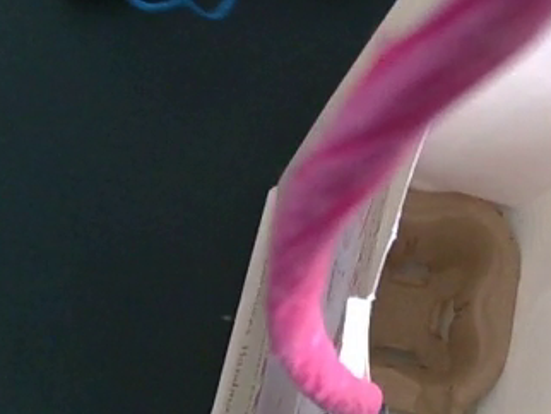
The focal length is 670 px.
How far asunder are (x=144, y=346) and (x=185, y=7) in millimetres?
188

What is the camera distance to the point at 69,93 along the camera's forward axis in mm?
356

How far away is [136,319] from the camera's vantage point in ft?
1.084

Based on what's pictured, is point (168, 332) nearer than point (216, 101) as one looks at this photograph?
Yes

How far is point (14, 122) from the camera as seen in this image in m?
0.344

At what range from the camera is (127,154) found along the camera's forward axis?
0.353 meters

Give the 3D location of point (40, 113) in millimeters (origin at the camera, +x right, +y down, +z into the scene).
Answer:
(-115, -46, 349)

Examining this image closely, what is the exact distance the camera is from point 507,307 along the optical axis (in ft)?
0.960

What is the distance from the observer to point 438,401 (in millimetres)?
303

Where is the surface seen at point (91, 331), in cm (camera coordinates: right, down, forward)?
(-8.5, 5.8, 32.4)

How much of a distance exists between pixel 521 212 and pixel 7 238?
0.783 ft

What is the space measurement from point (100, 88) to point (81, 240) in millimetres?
81

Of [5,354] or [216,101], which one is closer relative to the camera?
[5,354]

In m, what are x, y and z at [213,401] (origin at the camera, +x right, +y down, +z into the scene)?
(-0.029, 0.093, 0.327)

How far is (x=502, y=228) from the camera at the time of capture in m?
0.300

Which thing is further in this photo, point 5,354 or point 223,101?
point 223,101

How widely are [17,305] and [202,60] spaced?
0.521ft

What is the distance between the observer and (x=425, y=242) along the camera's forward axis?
324 millimetres

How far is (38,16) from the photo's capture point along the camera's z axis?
0.364 m

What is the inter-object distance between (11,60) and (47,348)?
0.474 feet

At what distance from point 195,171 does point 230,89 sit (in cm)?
5.3
